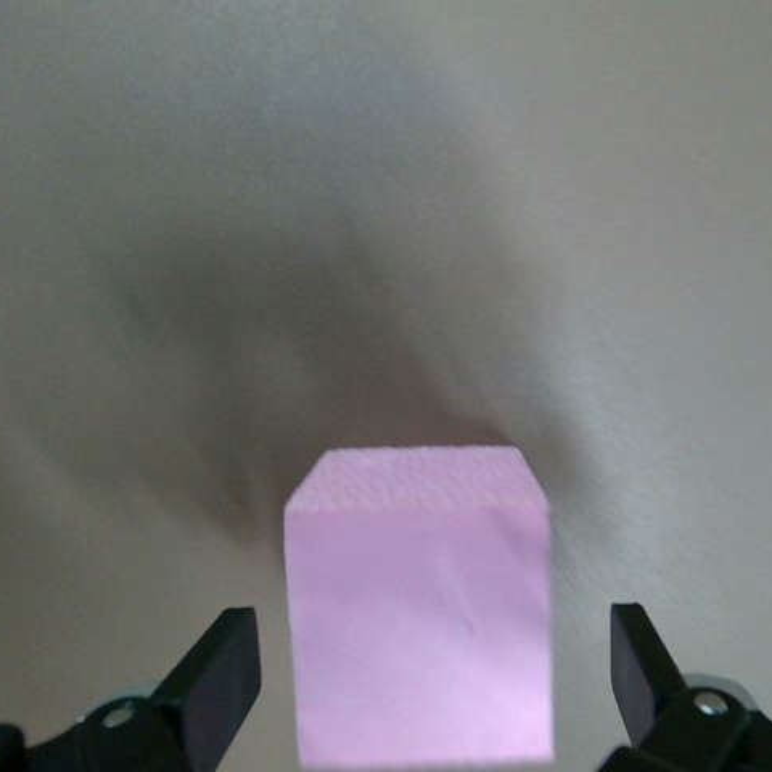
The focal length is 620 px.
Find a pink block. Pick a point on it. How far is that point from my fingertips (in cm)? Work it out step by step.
Where the fingertips would meet: at (435, 615), depth ≈ 16.4 cm
Pink block: at (417, 550), depth ≈ 13.7 cm
Forward = object depth - fingertip depth = 13.7 - 16.4 = -2.7 cm
Right of the fingertips ≈ -0.2 cm
Down from the fingertips ≈ -2.4 cm
Distance = √(forward² + right² + down²) = √((-2.7)² + (-0.2)² + (-2.4)²) = 3.6 cm
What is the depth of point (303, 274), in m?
0.19
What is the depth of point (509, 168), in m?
0.19
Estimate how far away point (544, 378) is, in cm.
19.5
